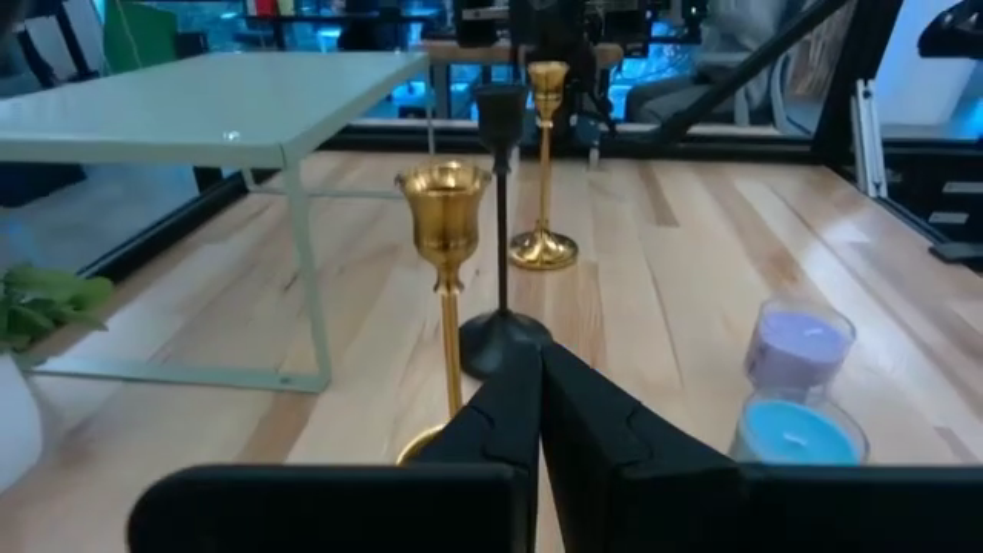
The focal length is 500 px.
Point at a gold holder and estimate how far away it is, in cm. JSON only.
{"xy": [544, 251], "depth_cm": 45.3}
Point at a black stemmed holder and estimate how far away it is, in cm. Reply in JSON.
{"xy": [499, 329], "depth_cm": 33.7}
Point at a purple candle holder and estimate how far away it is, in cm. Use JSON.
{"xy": [804, 337], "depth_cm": 29.7}
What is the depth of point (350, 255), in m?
0.467
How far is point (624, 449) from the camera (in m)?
0.061
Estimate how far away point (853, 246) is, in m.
0.472
